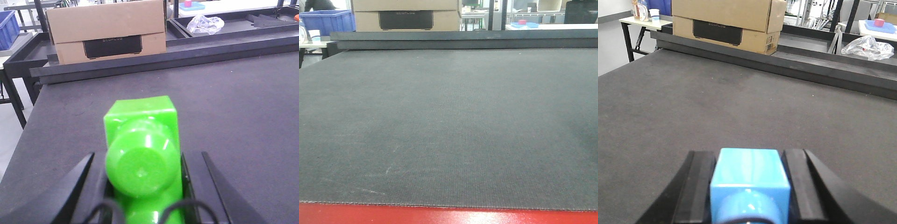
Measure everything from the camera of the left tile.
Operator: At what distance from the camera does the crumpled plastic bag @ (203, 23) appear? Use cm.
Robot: It's 189.7 centimeters away.
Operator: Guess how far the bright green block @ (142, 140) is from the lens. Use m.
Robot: Somewhere near 0.086 meters.
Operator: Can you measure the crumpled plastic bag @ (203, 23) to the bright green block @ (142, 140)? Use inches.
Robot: Roughly 78.2 inches.
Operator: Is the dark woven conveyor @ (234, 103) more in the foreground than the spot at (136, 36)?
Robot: Yes
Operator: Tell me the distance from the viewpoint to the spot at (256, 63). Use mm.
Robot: 1048 millimeters or so.
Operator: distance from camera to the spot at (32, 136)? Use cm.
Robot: 72.4 centimeters from the camera.
